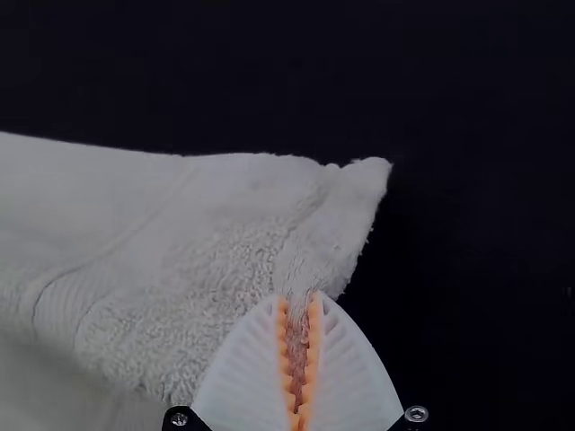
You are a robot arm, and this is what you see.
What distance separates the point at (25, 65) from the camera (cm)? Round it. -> 32 centimetres.
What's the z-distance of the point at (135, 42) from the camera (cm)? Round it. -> 29 centimetres.
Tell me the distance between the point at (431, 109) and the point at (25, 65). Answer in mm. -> 308 millimetres.
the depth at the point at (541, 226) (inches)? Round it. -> 7 inches.
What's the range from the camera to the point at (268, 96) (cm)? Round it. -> 24 centimetres.
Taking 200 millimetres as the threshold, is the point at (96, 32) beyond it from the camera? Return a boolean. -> True
